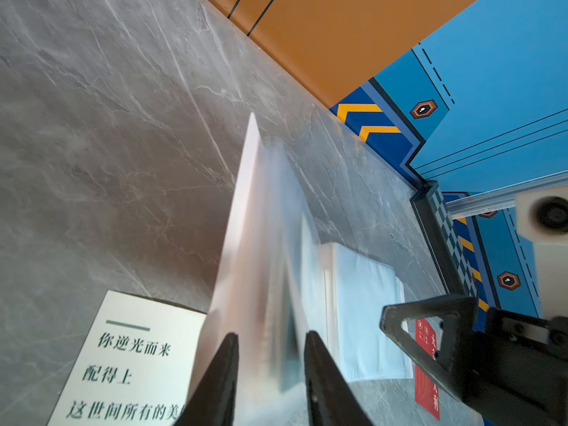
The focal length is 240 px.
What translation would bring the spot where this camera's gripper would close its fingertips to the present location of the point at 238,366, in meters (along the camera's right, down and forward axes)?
(-0.013, 0.003, -0.010)

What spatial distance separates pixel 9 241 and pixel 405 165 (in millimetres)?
723

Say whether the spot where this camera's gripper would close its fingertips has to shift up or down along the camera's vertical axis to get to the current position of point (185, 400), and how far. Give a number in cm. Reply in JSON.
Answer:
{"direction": "down", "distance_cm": 8.2}

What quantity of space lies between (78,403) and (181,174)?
16.3cm

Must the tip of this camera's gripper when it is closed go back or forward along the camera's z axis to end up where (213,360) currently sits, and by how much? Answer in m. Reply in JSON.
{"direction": "back", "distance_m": 0.020}

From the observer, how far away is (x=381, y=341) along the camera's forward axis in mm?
371

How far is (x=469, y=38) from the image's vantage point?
0.368 metres

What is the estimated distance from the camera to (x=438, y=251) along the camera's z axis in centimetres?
61.3

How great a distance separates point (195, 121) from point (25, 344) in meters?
0.200

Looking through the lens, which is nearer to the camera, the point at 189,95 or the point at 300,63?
the point at 189,95

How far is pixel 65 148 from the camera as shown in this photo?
16.2 cm

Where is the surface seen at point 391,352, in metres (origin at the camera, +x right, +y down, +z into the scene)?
(0.167, 0.205, 0.384)

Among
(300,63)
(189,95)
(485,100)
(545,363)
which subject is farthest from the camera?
(485,100)

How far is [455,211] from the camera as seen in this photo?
0.802m

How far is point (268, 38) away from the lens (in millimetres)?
373

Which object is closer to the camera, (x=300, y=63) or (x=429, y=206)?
(x=300, y=63)

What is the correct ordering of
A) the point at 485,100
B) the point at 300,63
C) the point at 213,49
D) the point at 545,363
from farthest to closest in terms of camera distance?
the point at 485,100
the point at 300,63
the point at 213,49
the point at 545,363

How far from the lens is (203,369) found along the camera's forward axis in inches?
7.42

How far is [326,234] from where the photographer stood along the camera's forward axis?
1.134 feet

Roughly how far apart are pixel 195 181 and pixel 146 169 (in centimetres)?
4.3

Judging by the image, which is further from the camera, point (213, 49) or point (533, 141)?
point (533, 141)

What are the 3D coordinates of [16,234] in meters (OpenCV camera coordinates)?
(-0.161, 0.012, 0.136)

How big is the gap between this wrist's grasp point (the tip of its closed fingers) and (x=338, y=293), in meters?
0.211

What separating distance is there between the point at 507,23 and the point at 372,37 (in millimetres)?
183

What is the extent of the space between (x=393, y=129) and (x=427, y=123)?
0.066 m

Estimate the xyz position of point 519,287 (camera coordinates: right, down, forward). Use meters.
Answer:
(0.619, 0.182, 0.660)

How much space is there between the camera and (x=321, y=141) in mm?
402
